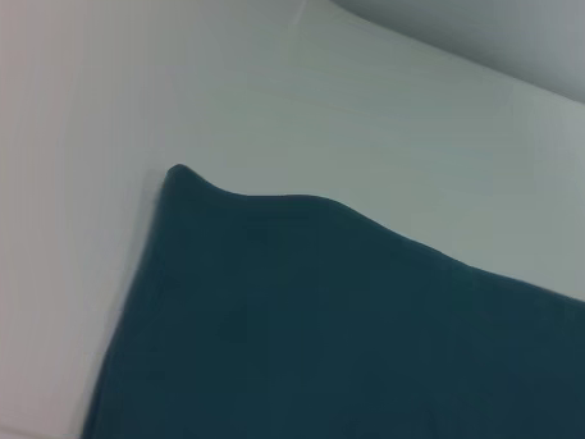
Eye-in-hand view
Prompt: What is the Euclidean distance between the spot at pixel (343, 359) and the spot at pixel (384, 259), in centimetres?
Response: Estimated: 9.2 cm.

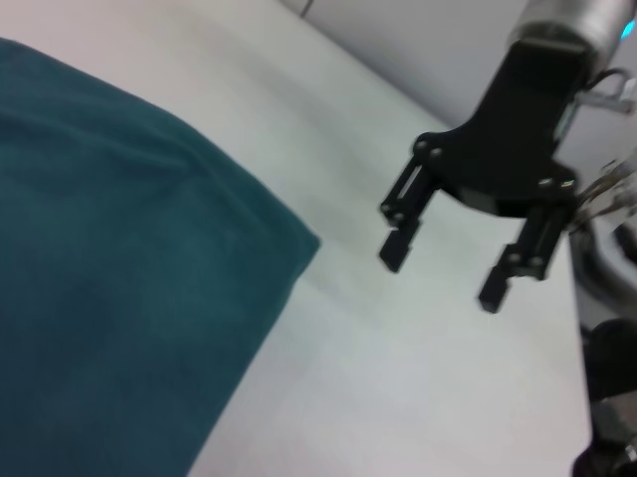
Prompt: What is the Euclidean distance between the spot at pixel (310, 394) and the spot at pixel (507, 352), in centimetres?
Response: Estimated: 20.2 cm.

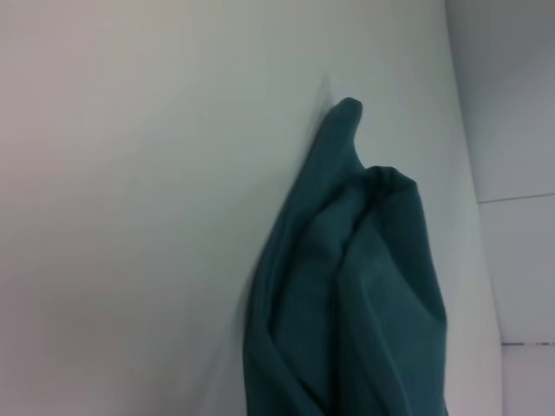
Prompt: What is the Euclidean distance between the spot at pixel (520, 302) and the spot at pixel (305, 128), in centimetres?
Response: Estimated: 97.3 cm.

